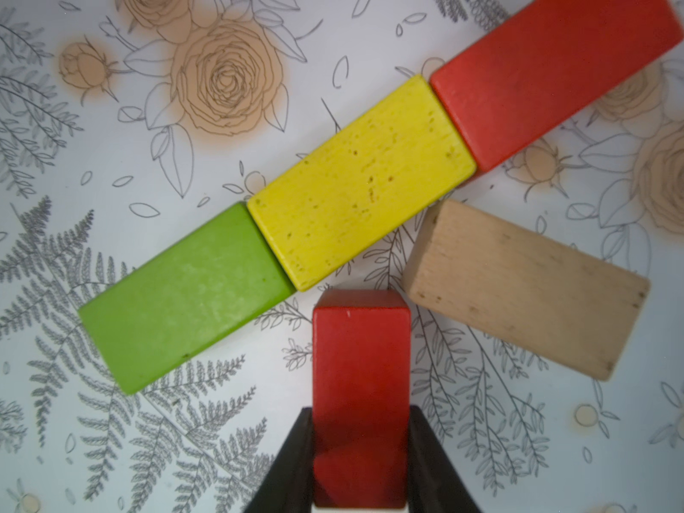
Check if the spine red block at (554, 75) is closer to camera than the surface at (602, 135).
Yes.
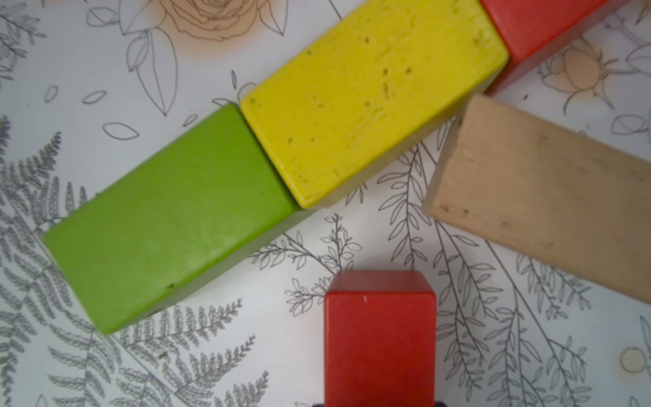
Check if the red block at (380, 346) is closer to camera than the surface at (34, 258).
Yes.
